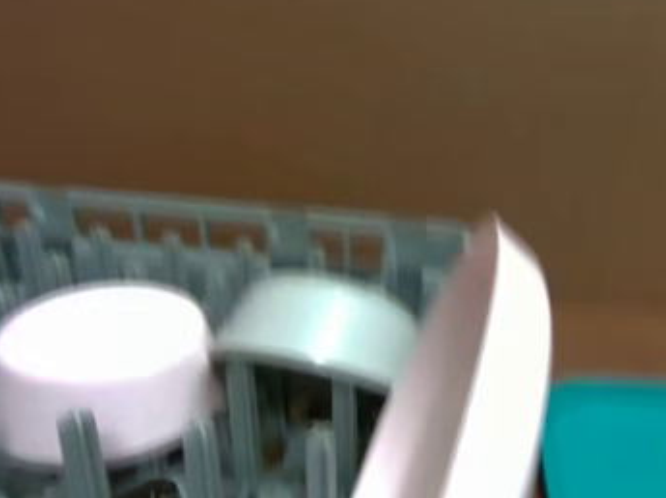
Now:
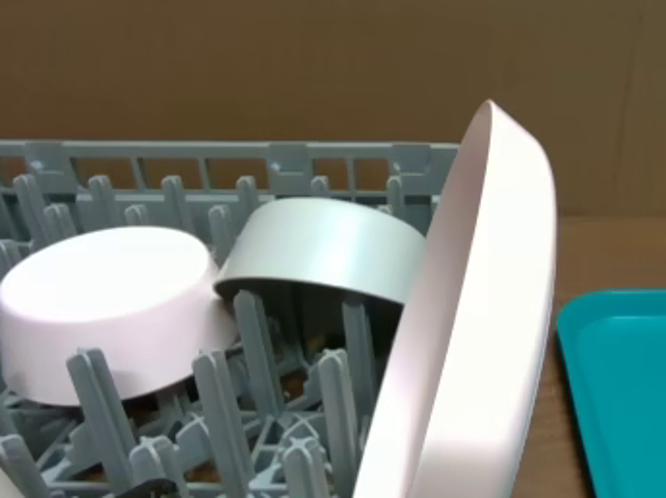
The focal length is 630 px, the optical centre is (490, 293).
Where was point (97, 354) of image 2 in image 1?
[88, 415]
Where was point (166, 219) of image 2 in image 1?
[162, 274]
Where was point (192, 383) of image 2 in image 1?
[177, 449]
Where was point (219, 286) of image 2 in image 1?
[213, 354]
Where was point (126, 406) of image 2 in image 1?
[108, 467]
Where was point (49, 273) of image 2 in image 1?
[48, 330]
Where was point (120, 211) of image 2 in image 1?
[117, 263]
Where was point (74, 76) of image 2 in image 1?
[86, 129]
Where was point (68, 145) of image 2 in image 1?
[73, 196]
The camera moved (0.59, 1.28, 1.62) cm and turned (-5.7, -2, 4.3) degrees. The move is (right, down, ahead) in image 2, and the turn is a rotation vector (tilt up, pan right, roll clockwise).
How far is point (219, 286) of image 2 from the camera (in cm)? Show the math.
Match in image 1: (213, 354)
Lens distortion: small
With the camera's turn undone = (213, 354) rotated by (5.7, 2, -4.3) degrees = (243, 310)
Disparity in x = 243 - 219 = 24 px
Pixels from centre = 243 - 490 = -247 px
Depth = (focal length × move right - pixels from centre × move ahead) / disparity = (630 × 0.59 - (-247) × 1.62) / 24 = (371.7 - (-400.14)) / 24 = 771.84 / 24 = 32.2 cm
